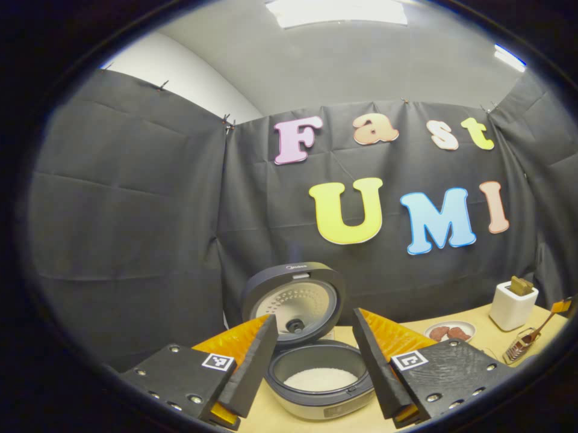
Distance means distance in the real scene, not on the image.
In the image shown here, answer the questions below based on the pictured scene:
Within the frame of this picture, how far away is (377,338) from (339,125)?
1190 millimetres

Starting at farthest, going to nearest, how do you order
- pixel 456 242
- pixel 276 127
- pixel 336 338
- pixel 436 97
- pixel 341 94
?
pixel 341 94
pixel 436 97
pixel 276 127
pixel 456 242
pixel 336 338

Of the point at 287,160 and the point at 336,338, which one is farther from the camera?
the point at 287,160

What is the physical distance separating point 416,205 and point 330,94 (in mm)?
2842

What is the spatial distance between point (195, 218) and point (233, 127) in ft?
2.85

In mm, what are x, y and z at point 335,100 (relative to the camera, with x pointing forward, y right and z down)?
(2606, 704, -2229)

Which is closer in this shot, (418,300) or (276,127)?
(418,300)

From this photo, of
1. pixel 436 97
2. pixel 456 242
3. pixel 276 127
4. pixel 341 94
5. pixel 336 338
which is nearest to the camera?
pixel 336 338

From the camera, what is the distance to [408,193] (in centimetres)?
77.2

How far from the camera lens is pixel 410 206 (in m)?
0.76

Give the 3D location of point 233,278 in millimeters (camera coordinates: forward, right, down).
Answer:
(963, -309, 373)

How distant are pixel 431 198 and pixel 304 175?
2.174 ft

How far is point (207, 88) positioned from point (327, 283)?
122.63 inches

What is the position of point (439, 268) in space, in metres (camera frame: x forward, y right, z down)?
(0.639, 0.669, 0.268)

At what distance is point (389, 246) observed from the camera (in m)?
0.75

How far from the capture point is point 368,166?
876mm

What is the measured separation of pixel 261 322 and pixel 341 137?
1090mm

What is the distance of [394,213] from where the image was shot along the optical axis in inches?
30.62

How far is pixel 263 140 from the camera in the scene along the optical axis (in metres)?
1.16

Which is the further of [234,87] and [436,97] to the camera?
[234,87]

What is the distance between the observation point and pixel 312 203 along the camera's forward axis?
36.37 inches

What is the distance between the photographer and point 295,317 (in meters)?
0.39

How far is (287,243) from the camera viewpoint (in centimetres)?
91.5
